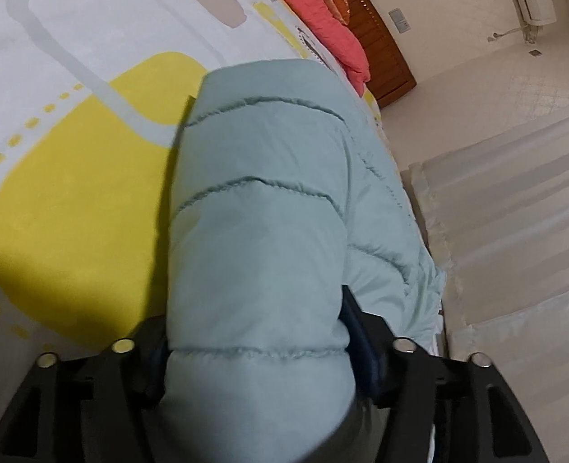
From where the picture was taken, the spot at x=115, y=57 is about 11.4 centimetres away.
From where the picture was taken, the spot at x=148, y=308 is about 10.1 centimetres away.
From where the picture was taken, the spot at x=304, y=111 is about 11.9 centimetres away.
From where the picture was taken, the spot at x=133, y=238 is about 10.4 centimetres away.
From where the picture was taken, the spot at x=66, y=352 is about 6.6 centimetres away.
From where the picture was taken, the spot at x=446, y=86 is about 137.1 centimetres away.
